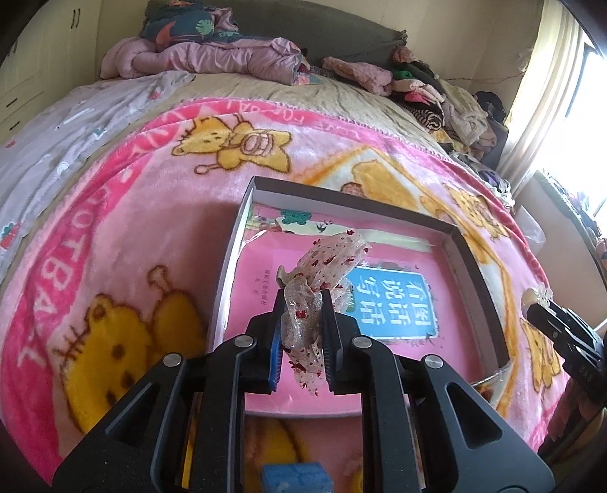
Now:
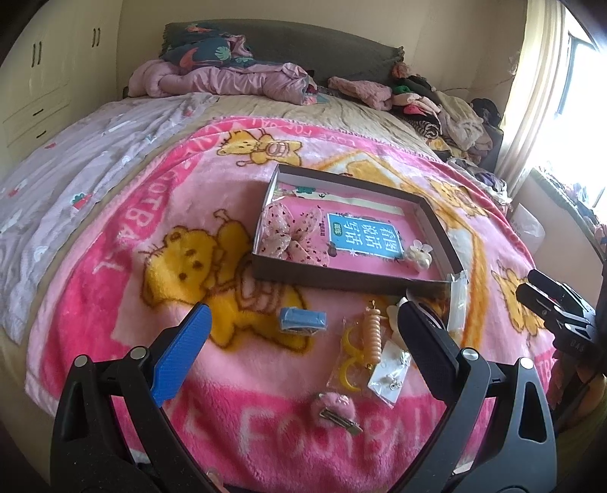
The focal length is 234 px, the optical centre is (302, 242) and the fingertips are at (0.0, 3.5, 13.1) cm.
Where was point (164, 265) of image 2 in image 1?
[86, 369]
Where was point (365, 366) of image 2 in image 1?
out of view
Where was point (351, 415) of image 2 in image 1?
out of view
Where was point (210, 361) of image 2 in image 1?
out of view
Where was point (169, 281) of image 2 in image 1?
[94, 404]
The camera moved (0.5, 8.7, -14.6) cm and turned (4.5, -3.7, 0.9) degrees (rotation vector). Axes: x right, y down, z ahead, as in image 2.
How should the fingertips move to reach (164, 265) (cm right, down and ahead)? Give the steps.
Match in image 1: (86, 369)
Lens distortion: too large to triangulate
Depth by eye: about 24.1 cm
Right of the camera: about -16.4 cm
Down from the camera: about 2.7 cm
From the fingertips = (right, down, depth) - fingertips = (-16.4, 2.7, 24.1) - (0.0, 3.5, 13.1) = (-16.4, -0.8, 11.0) cm
Would the fingertips close on that exact spot? no
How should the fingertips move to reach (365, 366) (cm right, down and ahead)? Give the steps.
Match in image 1: out of view, so can't triangulate
Depth by eye: about 19.3 cm
Right of the camera: about 5.9 cm
Down from the camera: about 11.8 cm
From the fingertips = (right, down, depth) - fingertips = (5.9, 11.8, 19.3) - (0.0, 3.5, 13.1) = (5.9, 8.3, 6.2) cm
Would the fingertips close on that exact spot? no
